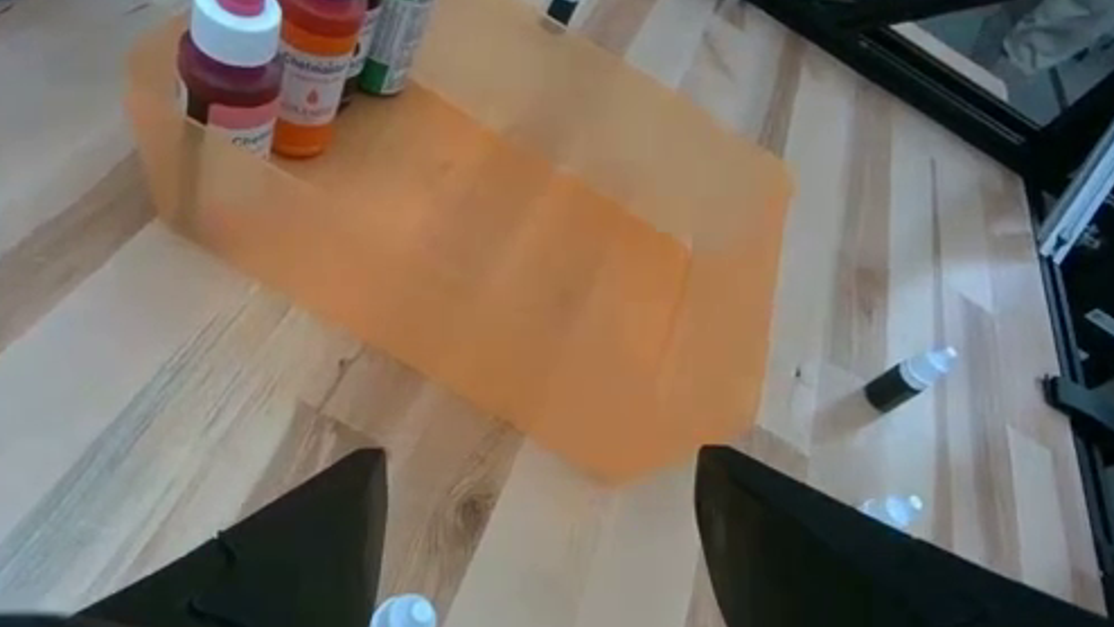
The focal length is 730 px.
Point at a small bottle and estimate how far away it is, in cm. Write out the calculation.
Pixel: (228, 66)
Edge pixels: (179, 50), (276, 50)
Span in pixels = 276 - 179 = 97 px
True span ≈ 3.2 cm
Depth = focal length * true span / span in pixels = 730 * 3.2 / 97 = 24.1 cm
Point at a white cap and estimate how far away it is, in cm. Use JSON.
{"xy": [402, 621], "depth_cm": 20.7}
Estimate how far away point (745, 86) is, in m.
0.546
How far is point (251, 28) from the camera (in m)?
0.231
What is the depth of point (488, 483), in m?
0.286
